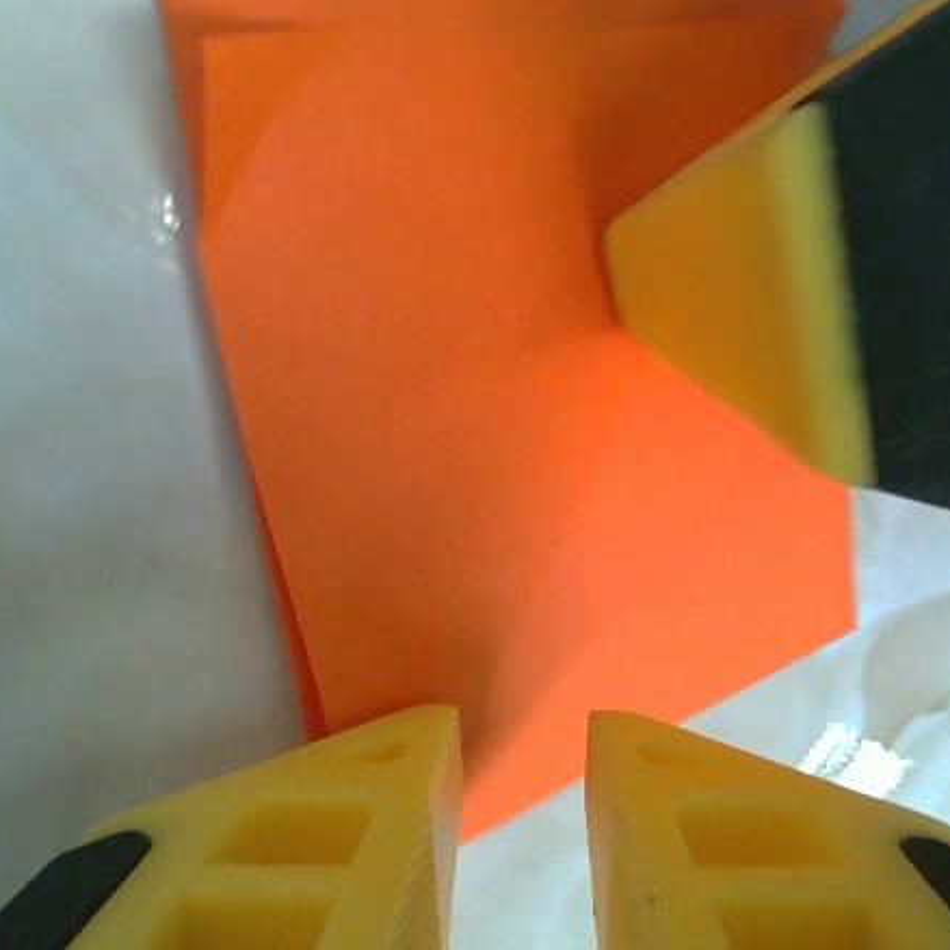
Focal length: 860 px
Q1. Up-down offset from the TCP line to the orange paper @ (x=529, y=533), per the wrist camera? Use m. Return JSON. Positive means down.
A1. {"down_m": -0.016}

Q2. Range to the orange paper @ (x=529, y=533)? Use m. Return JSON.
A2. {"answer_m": 0.105}

